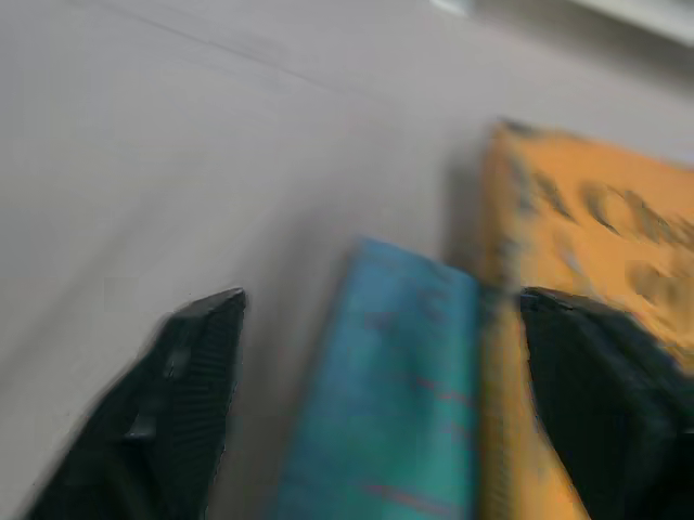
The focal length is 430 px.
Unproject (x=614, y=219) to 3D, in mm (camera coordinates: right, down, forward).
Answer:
(133, -19, 205)

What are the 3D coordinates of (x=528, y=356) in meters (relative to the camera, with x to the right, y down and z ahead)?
(0.043, 0.022, 0.097)

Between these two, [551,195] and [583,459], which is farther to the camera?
[551,195]

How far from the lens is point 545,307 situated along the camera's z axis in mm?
89

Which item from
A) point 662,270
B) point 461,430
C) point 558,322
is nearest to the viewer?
point 558,322

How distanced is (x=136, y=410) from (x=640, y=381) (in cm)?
7.6

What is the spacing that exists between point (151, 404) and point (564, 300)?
78 mm

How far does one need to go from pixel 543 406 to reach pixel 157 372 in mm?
76

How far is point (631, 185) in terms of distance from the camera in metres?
0.214

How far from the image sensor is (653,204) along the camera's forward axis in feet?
0.694

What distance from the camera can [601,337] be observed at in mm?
71

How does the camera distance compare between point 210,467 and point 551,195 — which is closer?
point 210,467

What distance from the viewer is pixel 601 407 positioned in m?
0.069

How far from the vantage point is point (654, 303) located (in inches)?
7.31

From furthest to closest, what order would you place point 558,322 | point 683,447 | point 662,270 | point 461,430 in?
point 662,270
point 461,430
point 558,322
point 683,447

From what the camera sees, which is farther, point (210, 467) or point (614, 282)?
point (614, 282)

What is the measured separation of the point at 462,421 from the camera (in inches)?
5.63

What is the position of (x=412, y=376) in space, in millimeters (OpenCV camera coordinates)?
(26, 41, 151)

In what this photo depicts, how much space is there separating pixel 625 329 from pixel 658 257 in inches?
6.42

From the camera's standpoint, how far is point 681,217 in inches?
8.26

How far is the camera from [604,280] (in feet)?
0.614

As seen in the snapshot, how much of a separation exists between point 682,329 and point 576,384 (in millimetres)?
151

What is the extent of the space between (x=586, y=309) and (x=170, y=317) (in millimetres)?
78
